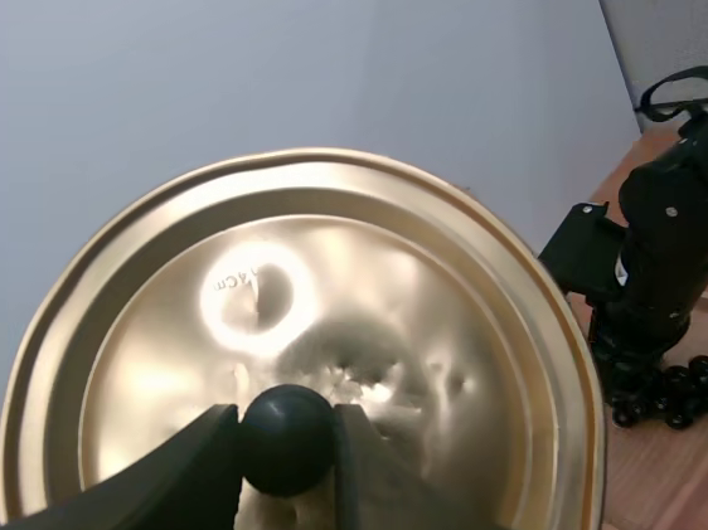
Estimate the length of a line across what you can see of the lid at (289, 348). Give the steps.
Real span ≈ 16.2 cm
Edges: (34, 318), (597, 385)
Span in pixels = √((597 − 34)² + (385 − 318)²) = 567 px
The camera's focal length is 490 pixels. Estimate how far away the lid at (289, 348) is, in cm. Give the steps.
Distance from the camera = focal length × real span ÷ span in pixels = 490 × 16.2 ÷ 567 = 14.0 cm
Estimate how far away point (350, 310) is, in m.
0.148
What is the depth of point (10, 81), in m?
0.348
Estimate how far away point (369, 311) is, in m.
0.147
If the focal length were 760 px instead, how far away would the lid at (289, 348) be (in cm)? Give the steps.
Distance from the camera = focal length × real span ÷ span in pixels = 760 × 16.2 ÷ 567 = 21.7 cm
